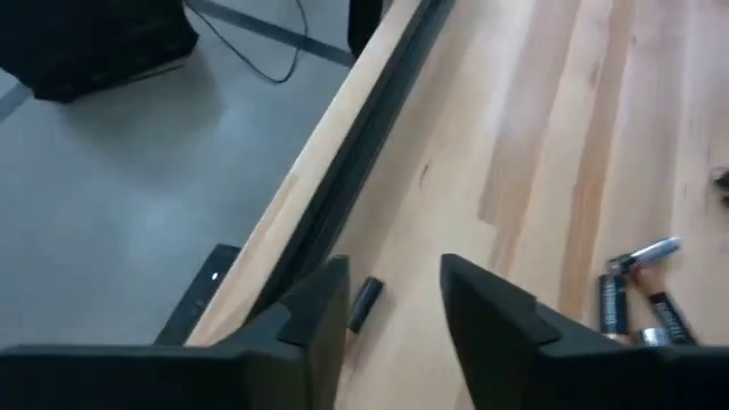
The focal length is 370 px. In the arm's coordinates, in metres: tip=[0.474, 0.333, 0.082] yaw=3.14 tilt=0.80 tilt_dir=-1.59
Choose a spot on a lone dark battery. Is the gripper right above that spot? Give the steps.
Lone dark battery: pixel (363, 302)
Spot straight below the gripper: (384, 319)
Gap right in the image: about -0.010 m
Gap up in the image: about 0.009 m
Image right, in the arm's axes = (cos(yaw), sin(yaw)) = (cos(3.14), sin(3.14)) = (-1.000, 0.002)
Image up, in the arm's axes = (-sin(yaw), cos(yaw)) = (-0.002, -1.000)
Move = gap right * image right + gap up * image up = -0.010 * (-1.000, 0.002) + 0.009 * (-0.002, -1.000) = (0.010, -0.009) m
New position = tip + move = (0.474, 0.333) + (0.010, -0.009) = (0.484, 0.324) m
Length of the move = sqrt(0.010^2 + (-0.009)^2) = 0.013 m
Lined up (within 0.02 m)? 0.013 < 0.02, so yes
